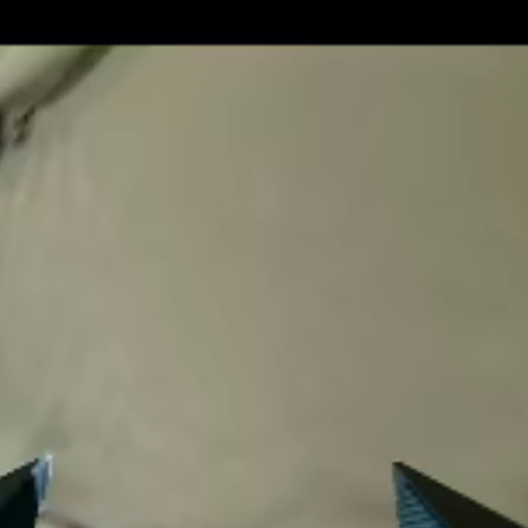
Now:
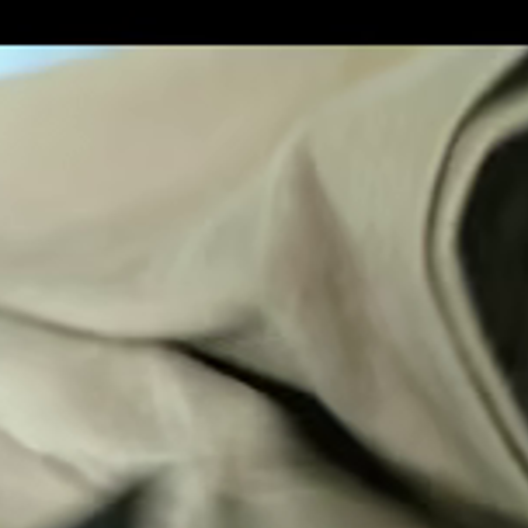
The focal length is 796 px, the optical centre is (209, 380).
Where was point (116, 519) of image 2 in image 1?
on the gripper
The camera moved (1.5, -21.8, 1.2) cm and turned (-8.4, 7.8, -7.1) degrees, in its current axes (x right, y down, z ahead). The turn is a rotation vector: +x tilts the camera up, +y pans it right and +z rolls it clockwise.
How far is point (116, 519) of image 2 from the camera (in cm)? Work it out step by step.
In image 1: it moves with the camera, so can't triangulate
Depth by eye: about 16.0 cm
